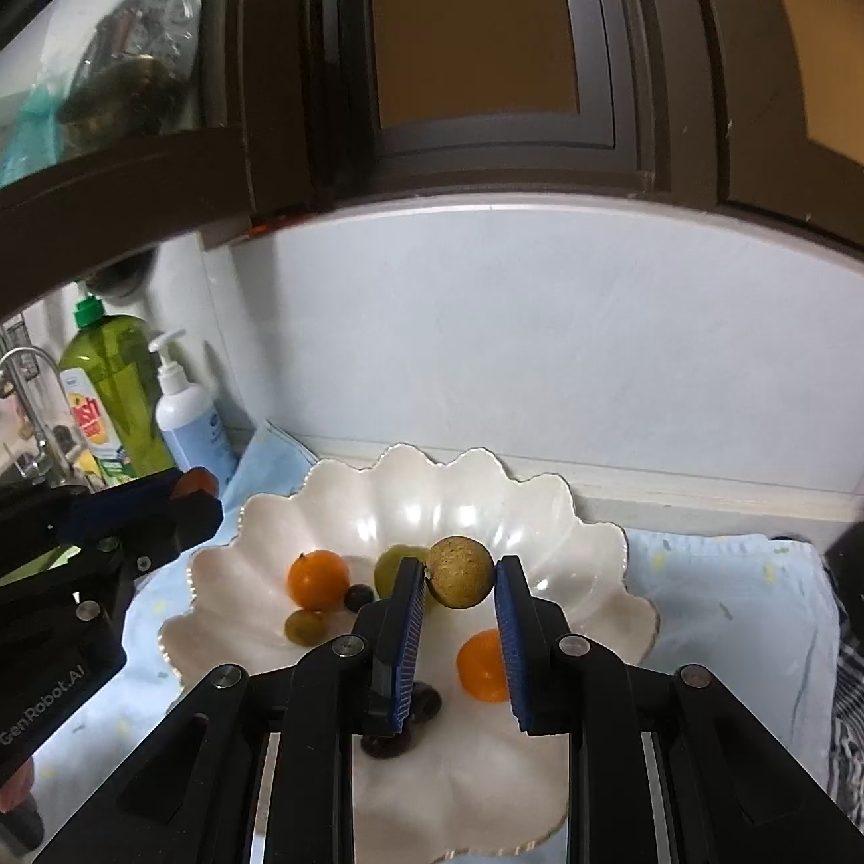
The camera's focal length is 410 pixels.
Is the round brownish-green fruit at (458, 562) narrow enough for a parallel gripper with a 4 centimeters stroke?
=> Yes.
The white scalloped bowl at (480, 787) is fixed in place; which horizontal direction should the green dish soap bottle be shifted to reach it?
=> right
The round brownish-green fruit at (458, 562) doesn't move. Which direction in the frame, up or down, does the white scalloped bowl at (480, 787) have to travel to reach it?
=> up
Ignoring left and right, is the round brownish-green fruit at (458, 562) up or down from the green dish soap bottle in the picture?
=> down
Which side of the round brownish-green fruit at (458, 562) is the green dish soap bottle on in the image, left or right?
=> left
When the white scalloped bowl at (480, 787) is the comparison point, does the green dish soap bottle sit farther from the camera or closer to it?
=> farther
